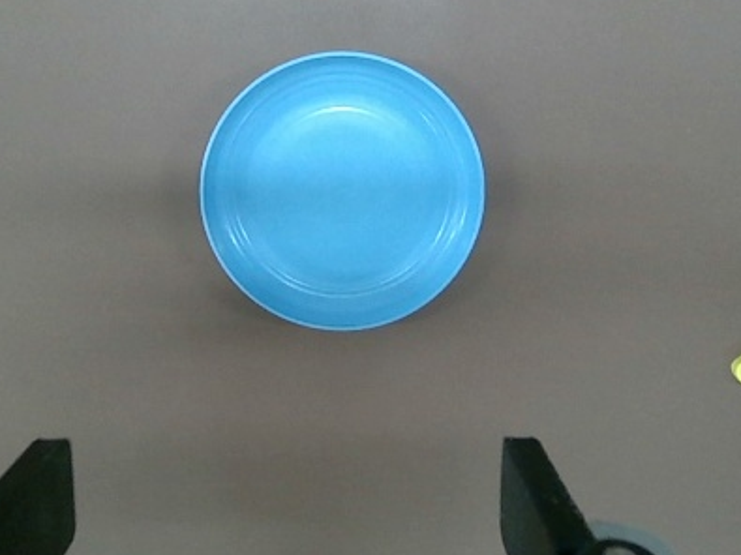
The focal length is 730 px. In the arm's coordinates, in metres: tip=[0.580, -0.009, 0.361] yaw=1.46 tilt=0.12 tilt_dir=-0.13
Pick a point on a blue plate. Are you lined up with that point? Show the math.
Blue plate: pixel (340, 171)
Where the gripper would land: (322, 161)
Offset right in the image ≈ 0.013 m
Offset up in the image ≈ -0.008 m
Image right, in the arm's axes = (cos(yaw), sin(yaw)) = (cos(1.46), sin(1.46)) = (0.111, 0.994)
Image up, in the arm's axes = (-sin(yaw), cos(yaw)) = (-0.994, 0.111)
Move = offset right · image right + offset up · image up = 0.013 · (0.111, 0.994) + (-0.008) · (-0.994, 0.111) = (0.009, 0.012) m
Goal = tip + move = (0.580, -0.009) + (0.009, 0.012) = (0.589, 0.003) m
Distance to move = √(0.009² + 0.012²) = 0.015 m
Lined up (within 0.02 m)? 0.015 < 0.02, so yes
